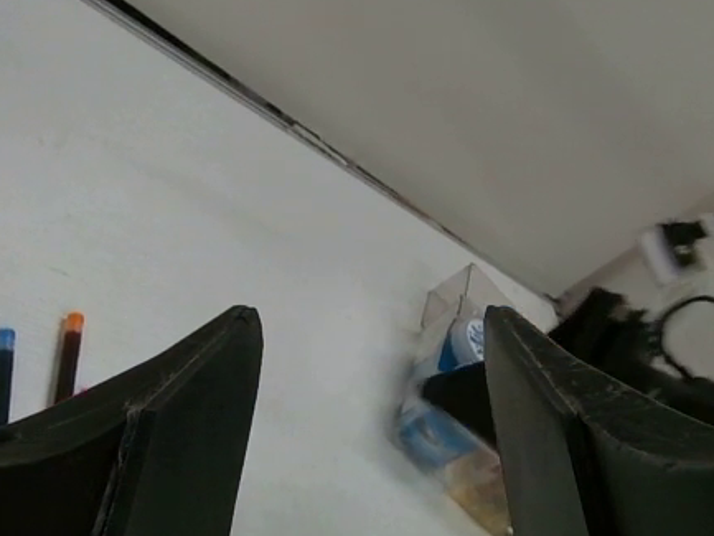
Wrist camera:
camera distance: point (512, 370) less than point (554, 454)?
No.

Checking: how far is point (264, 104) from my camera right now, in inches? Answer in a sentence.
Point (264, 104) lies at roughly 27.2 in from the camera.

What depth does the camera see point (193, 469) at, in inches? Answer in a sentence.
The depth of point (193, 469) is 4.1 in.

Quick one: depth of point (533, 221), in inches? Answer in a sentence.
The estimated depth of point (533, 221) from the camera is 35.1 in.

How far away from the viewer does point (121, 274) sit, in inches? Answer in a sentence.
From the viewpoint of this photo, point (121, 274) is 16.9 in away.

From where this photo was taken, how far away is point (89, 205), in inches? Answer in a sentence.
Point (89, 205) is at a depth of 17.4 in.

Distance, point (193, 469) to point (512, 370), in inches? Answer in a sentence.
The estimated distance from point (512, 370) to point (193, 469) is 2.2 in.

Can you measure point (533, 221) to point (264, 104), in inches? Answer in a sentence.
The 3D distance between point (533, 221) and point (264, 104) comes to 16.3 in.

